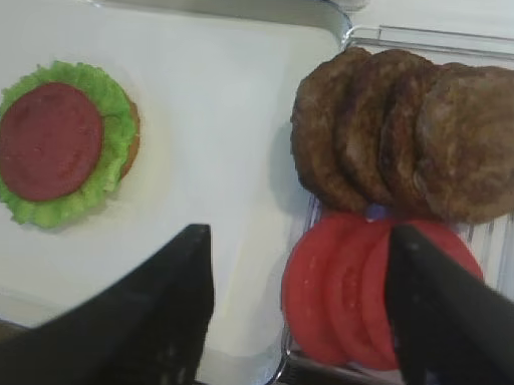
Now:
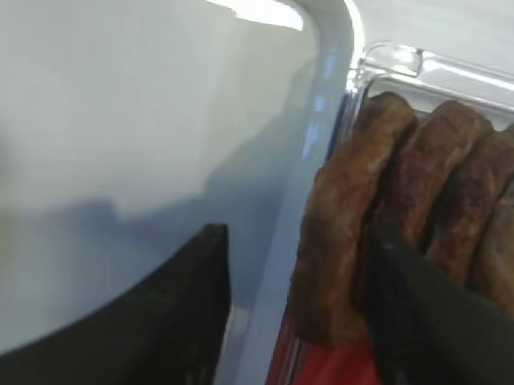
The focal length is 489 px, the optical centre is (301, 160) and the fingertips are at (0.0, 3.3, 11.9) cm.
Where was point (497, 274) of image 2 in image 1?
[423, 137]
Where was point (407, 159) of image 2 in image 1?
[358, 72]
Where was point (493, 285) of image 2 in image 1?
[423, 146]
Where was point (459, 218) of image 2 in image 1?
[394, 104]
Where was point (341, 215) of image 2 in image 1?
[310, 94]
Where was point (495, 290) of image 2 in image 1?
[425, 149]
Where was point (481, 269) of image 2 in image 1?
[415, 138]
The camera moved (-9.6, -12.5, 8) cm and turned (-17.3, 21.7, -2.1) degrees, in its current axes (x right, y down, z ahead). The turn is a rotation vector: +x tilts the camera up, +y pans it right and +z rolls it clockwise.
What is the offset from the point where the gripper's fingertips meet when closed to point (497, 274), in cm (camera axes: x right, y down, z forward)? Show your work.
In image 1: (423, 137)
Lens distortion: small
Corrected for the turn = (423, 137) rotated by (17.3, -21.7, 2.1) degrees = (239, -16)
Shift in y = -16 - 274 = -290 px
Pixels from centre = -16 - 160 = -176 px
Depth = (focal length * move down - pixels from centre * move ahead) / shift = (489 * (-12.5) - (-176) * 8) / (-290) = (-6112.5 - (-1408)) / (-290) = -4704.5 / (-290) = 16.2 cm
Right of the camera = (x - centre x) * depth / focal length = (497 - 301) * 16.2 / 489 = 6.5 cm
Down from the camera = (y - centre y) * depth / focal length = (274 - 160) * 16.2 / 489 = 3.8 cm
Offset = (right, down, depth) - fingertips = (6.5, 3.8, 16.2) - (0.0, 3.3, 11.9) = (6.5, 0.5, 4.3) cm
Between the fingers? no
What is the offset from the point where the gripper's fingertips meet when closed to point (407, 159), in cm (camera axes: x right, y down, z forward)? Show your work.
In image 1: (358, 72)
Lens distortion: small
Corrected for the turn = (358, 72) rotated by (17.3, -21.7, 2.1) degrees = (171, -103)
Shift in y = -103 - 159 = -262 px
Pixels from centre = -103 - 160 = -263 px
Depth = (focal length * move down - pixels from centre * move ahead) / shift = (489 * (-12.5) - (-263) * 8) / (-262) = (-6112.5 - (-2104)) / (-262) = -4008.5 / (-262) = 15.3 cm
Right of the camera = (x - centre x) * depth / focal length = (407 - 301) * 15.3 / 489 = 3.3 cm
Down from the camera = (y - centre y) * depth / focal length = (159 - 160) * 15.3 / 489 = 0.0 cm
Offset = (right, down, depth) - fingertips = (3.3, 0.0, 15.3) - (0.0, 3.3, 11.9) = (3.3, -3.3, 3.4) cm
Between the fingers? no
